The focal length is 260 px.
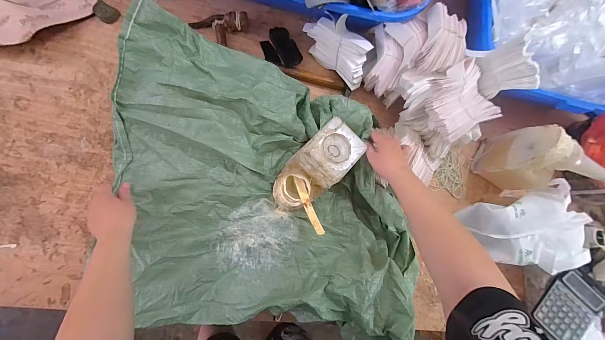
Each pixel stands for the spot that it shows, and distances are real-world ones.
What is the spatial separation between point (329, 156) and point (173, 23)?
40.0cm

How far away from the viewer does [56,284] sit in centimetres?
50.8

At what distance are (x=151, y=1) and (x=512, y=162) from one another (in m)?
0.843

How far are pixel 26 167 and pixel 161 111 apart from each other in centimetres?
30.5

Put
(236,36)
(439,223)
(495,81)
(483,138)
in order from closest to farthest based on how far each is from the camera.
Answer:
(439,223) < (495,81) < (236,36) < (483,138)

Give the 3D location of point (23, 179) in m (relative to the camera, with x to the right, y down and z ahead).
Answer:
(-0.564, 0.018, 0.526)

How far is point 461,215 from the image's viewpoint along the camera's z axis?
678mm

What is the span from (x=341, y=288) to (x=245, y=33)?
2.093 ft

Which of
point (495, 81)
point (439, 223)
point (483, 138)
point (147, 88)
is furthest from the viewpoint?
point (483, 138)

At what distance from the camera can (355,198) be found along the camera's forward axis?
25.62 inches

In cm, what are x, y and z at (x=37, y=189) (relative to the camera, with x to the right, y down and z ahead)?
(-53.6, 3.9, 52.6)

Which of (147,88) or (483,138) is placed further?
(483,138)

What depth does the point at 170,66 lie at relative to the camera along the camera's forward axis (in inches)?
20.30

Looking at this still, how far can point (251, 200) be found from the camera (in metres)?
0.595

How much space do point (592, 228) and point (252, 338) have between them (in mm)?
1272

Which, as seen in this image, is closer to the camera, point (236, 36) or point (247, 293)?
point (247, 293)

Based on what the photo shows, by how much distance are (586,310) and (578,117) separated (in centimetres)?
55.7

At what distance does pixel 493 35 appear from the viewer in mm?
634

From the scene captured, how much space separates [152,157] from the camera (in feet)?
1.824

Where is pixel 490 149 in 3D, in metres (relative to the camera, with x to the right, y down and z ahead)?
(0.512, -0.055, 0.708)

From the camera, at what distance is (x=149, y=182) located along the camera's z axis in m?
0.547

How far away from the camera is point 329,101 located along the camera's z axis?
1.900 feet
